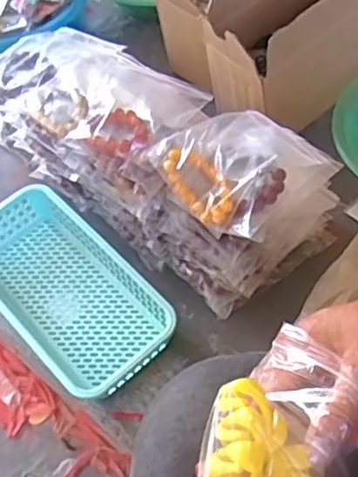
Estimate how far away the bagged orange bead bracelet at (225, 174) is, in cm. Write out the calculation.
Endpoints: (152, 148), (265, 219)
True size ≈ 13.5 cm
Apparent size = √((265 − 152)² + (219 − 148)²) = 133 px
Focal length ≈ 630 px
Distance = focal length × true size / apparent size = 630 × 13.5 / 133 = 63.9 cm
